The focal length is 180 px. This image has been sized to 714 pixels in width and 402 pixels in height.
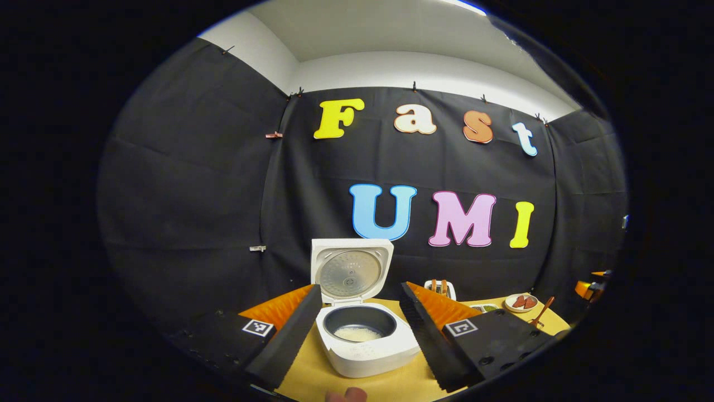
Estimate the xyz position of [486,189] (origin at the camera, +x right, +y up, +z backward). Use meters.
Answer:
(0.660, 0.080, -0.745)

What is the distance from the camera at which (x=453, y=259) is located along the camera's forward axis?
2.454 feet

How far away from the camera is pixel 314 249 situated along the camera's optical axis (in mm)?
428

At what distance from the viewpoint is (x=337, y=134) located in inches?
37.07

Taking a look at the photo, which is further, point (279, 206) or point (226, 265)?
point (279, 206)

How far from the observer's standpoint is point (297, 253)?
0.92 m

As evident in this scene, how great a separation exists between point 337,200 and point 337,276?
497mm

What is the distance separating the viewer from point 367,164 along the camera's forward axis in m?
0.90

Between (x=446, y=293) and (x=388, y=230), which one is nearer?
(x=446, y=293)

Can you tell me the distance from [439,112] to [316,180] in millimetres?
840

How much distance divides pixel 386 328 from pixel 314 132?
112.1cm

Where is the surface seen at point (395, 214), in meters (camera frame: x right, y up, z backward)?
(0.180, -0.062, -0.841)

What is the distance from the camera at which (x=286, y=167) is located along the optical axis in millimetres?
974

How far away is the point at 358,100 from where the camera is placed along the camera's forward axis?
37.55 inches

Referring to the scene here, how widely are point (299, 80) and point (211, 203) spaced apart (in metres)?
1.26

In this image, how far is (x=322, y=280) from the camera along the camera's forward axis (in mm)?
456

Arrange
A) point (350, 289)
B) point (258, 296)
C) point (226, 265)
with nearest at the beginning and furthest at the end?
point (350, 289)
point (226, 265)
point (258, 296)
